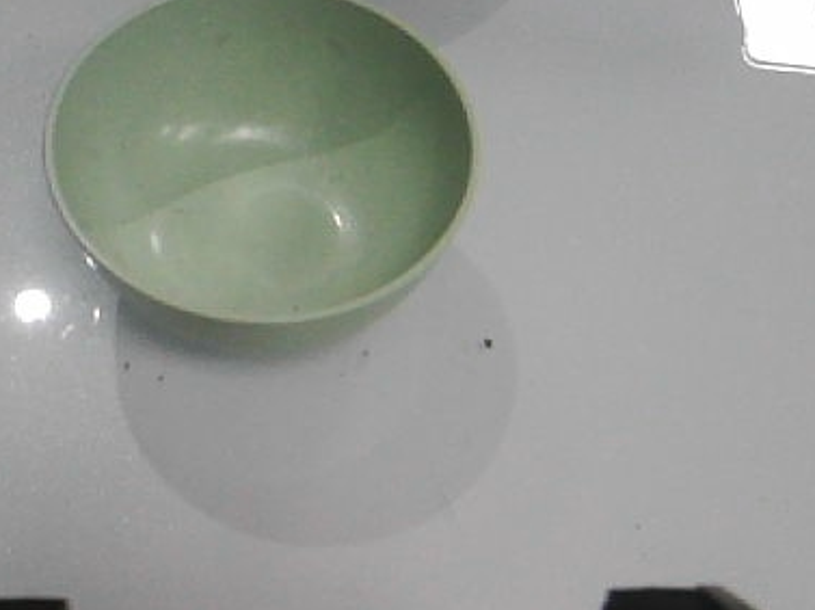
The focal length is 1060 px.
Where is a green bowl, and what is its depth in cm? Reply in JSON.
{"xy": [262, 148], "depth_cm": 40.4}
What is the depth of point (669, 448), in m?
0.36
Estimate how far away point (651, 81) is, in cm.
43.7
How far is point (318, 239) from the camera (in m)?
0.39
